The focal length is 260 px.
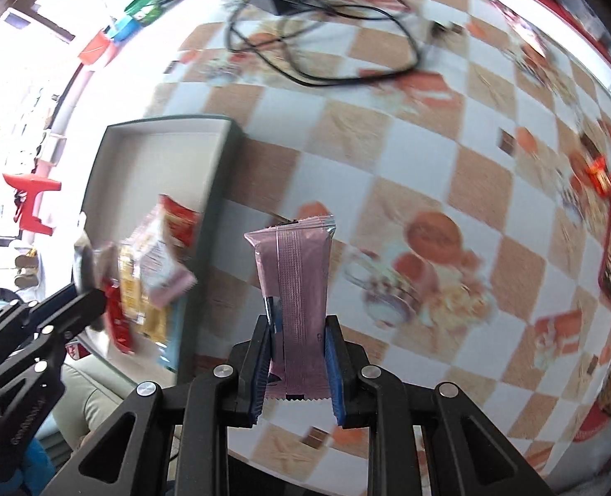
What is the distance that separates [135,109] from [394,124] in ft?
1.05

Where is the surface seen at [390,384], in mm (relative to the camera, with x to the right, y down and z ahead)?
(26, 42, 67)

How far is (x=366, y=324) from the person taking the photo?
0.605 ft

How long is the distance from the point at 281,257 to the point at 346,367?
0.05 m

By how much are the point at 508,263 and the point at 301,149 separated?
203 millimetres

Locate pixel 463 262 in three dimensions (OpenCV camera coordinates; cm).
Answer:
(12.6, 1.1, 17.3)

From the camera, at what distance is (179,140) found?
222mm

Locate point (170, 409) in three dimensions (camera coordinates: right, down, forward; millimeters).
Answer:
(-41, 50, 58)

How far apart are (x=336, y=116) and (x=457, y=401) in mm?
215

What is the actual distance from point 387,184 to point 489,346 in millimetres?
164

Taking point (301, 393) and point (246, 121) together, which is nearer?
point (301, 393)

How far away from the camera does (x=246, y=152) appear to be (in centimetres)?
21.0

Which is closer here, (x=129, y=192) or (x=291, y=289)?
(x=291, y=289)

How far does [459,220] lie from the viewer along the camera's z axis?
0.17 m

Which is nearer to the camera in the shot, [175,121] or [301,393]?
[301,393]

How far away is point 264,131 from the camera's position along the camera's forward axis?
0.684ft

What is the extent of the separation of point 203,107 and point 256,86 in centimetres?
6.1

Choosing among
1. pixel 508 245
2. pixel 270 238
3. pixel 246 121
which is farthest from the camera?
pixel 246 121

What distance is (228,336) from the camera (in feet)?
0.67

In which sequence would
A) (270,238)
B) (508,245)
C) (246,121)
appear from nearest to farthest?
(270,238) → (508,245) → (246,121)

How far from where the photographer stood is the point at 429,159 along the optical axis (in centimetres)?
18.2

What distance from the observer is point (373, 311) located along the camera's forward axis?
7.26 inches

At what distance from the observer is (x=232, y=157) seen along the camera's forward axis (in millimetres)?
208
